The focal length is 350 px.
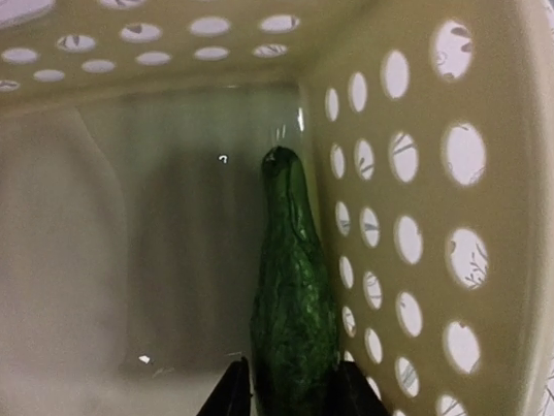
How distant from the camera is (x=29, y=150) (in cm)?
9.3

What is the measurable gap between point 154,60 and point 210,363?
0.096 meters

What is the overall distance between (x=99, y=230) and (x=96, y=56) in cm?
5.2

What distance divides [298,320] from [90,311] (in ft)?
0.230

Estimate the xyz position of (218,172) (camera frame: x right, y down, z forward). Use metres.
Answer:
(-0.018, -0.010, 0.104)

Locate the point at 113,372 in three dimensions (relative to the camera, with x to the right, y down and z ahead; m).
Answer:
(-0.057, 0.057, 0.105)

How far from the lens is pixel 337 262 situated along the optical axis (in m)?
0.101

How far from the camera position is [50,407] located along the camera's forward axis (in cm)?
10.3

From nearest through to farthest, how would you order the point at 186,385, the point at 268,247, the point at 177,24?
the point at 177,24 → the point at 268,247 → the point at 186,385

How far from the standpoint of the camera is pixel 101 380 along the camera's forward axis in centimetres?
10.5

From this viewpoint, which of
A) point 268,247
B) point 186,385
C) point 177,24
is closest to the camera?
point 177,24

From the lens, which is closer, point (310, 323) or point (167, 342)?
point (310, 323)

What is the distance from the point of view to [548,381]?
0.148m

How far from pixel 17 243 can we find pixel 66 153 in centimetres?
3.6

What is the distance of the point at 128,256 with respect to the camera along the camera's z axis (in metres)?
0.102

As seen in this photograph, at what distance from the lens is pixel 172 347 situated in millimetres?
108

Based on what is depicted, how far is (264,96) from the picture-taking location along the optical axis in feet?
0.341

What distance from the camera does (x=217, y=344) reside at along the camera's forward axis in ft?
0.361

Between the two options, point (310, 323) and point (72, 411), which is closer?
point (310, 323)

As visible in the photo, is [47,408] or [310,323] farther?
[47,408]

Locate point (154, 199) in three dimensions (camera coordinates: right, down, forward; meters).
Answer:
(-0.037, -0.002, 0.102)

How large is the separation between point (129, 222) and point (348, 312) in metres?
0.071

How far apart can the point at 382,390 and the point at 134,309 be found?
0.258ft
